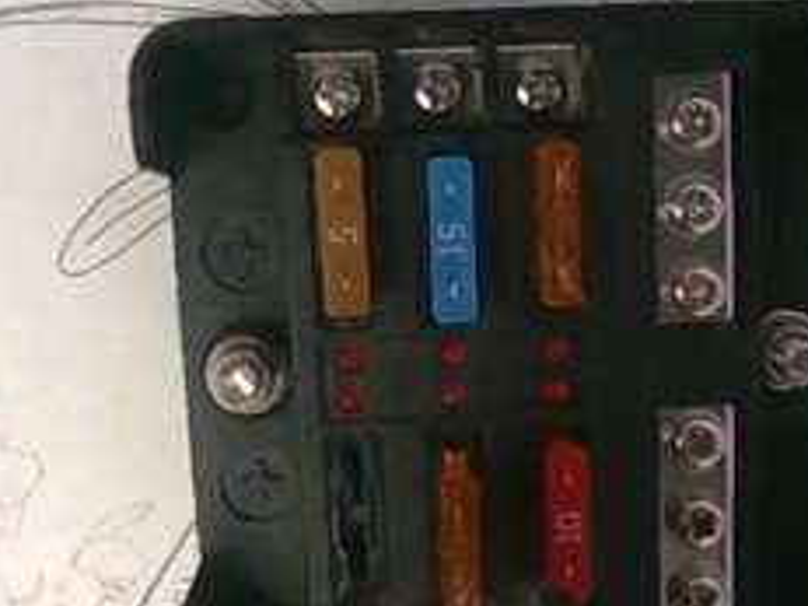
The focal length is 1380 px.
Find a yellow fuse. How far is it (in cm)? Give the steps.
Position in the image: (341, 180)
Opposite edges: (336, 147), (348, 318)
Apparent size = √((348 − 336)² + (318 − 147)²) = 171 px
True size ≈ 2.0 cm
Distance = focal length × true size / apparent size = 1380 × 2.0 / 171 = 16.1 cm
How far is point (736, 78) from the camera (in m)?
0.16
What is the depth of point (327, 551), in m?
0.17
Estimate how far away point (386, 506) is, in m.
0.17
